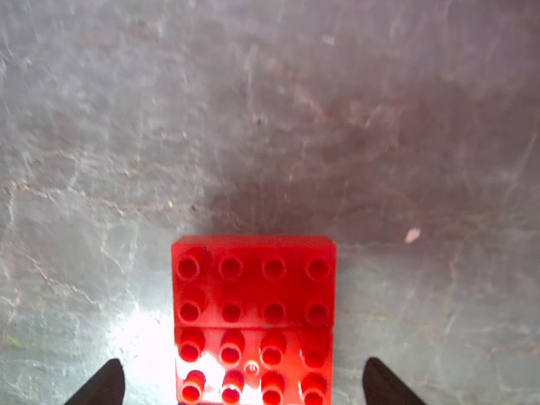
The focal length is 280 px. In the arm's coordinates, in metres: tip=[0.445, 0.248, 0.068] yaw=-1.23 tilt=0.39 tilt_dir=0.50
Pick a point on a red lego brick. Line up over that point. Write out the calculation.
Red lego brick: at (244, 282)
Spot straight below the gripper: (247, 353)
Error right in the picture ≈ -0.001 m
Error up in the picture ≈ 0.027 m
Picture right, in the arm's axes = (cos(yaw), sin(yaw)) = (cos(-1.23), sin(-1.23)) = (0.334, -0.942)
Picture up, in the arm's axes = (-sin(yaw), cos(yaw)) = (0.942, 0.334)
Move = error right · picture right + error up · picture up = -0.001 · (0.334, -0.942) + 0.027 · (0.942, 0.334) = (0.025, 0.010) m
Target = tip + move = (0.445, 0.248) + (0.025, 0.010) = (0.470, 0.258) m
Distance to move = √(0.025² + 0.010²) = 0.027 m
Lined up before moving (within 0.02 m)? 0.027 ≥ 0.02, so no
